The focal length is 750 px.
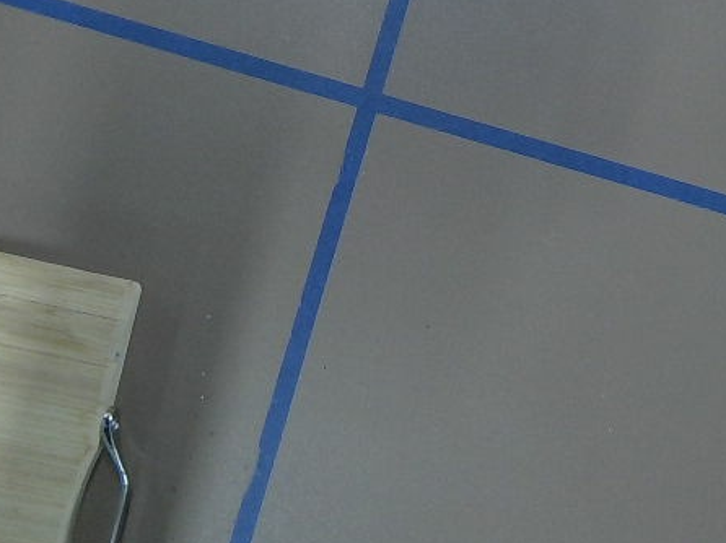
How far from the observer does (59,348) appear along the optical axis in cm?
36.0

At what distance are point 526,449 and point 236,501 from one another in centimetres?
14.9

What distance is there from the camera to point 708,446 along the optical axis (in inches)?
15.60

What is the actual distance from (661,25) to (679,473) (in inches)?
9.30

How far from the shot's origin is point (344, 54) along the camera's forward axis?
1.252 ft

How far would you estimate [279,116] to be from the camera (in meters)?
0.381

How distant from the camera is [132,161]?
0.377 m

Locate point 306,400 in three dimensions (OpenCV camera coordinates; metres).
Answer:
(-0.028, 0.065, 0.385)

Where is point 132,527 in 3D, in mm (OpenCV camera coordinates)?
(-114, 126, 381)

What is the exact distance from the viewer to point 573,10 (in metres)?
0.388

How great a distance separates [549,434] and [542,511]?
0.039 metres

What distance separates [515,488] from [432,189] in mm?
159

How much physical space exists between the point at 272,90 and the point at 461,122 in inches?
3.89

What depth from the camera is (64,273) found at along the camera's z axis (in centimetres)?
36.1

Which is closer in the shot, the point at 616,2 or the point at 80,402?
the point at 80,402

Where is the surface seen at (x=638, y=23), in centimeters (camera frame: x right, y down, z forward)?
(14.6, -13.2, 39.0)

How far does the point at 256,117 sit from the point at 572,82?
166mm

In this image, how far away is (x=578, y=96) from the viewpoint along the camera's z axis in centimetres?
38.9

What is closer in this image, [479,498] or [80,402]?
[80,402]

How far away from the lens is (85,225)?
0.376 m
